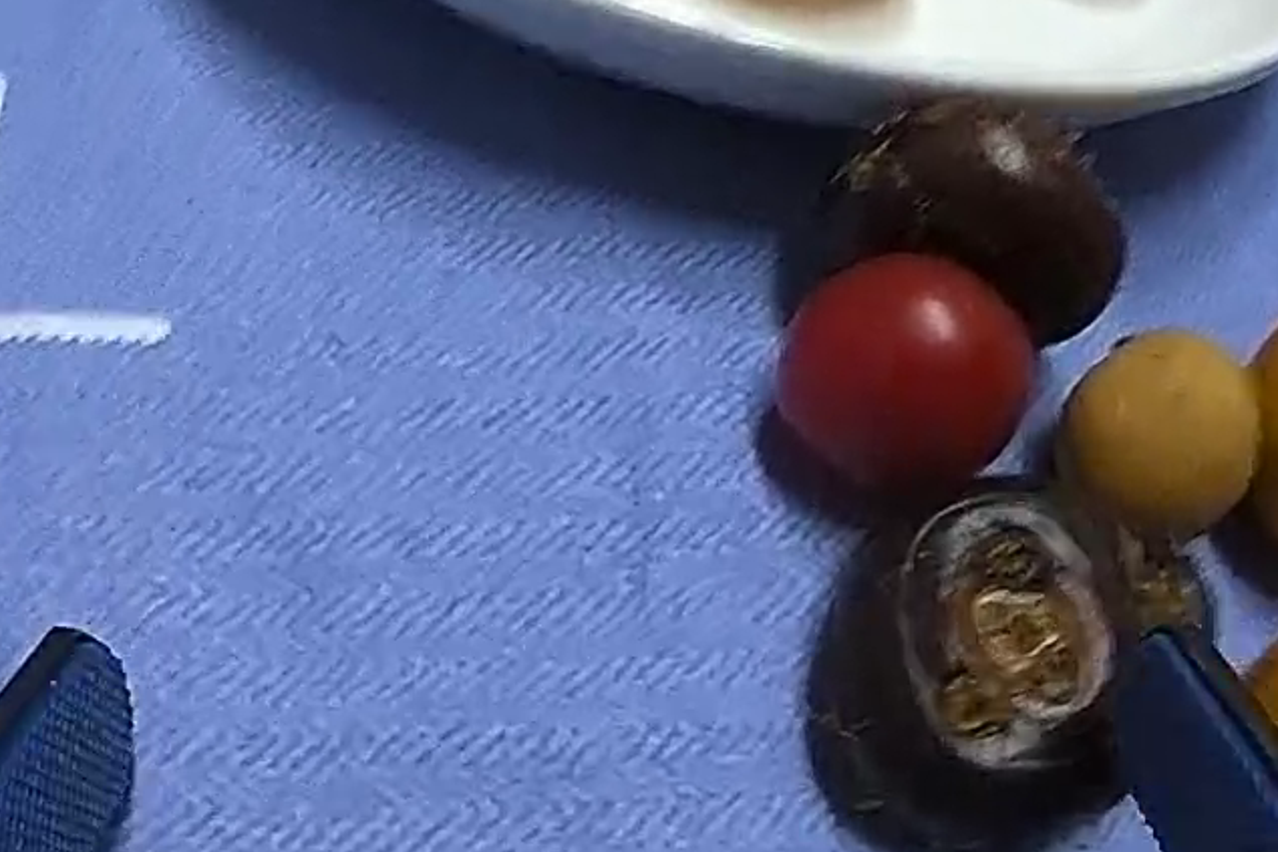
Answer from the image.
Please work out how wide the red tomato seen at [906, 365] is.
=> 1.2 in
